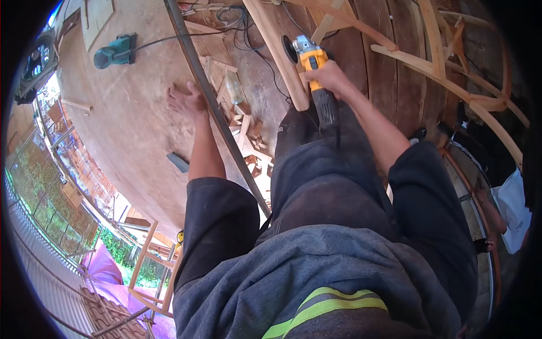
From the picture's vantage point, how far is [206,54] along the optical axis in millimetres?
943

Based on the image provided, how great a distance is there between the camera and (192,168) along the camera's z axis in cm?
34.3

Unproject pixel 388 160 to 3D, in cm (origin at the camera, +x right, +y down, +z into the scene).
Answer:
(24.1, -1.4, 30.3)

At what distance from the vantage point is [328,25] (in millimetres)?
539

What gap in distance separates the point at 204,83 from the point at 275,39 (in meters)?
0.25

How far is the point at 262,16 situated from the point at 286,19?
703mm

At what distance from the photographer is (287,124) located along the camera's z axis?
2.791 feet

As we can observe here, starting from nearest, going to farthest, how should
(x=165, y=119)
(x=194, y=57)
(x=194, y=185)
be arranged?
(x=194, y=185) → (x=194, y=57) → (x=165, y=119)

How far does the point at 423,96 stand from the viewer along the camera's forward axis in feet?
3.14

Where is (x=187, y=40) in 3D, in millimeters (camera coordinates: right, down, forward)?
(-245, -362, 354)

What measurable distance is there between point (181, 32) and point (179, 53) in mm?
70

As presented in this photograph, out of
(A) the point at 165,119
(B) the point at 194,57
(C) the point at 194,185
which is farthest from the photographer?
(A) the point at 165,119

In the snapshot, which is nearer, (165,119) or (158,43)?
(158,43)

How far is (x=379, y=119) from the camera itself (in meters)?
0.29

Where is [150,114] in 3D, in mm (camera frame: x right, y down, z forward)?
(-440, -188, 492)

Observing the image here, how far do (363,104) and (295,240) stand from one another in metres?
0.30

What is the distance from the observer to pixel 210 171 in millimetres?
350

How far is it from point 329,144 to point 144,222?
2.79 metres

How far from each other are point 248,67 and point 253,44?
173 mm

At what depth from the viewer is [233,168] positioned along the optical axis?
0.64 m

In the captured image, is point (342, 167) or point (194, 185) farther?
point (342, 167)

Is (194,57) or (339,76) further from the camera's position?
(194,57)

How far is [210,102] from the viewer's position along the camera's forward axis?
485mm
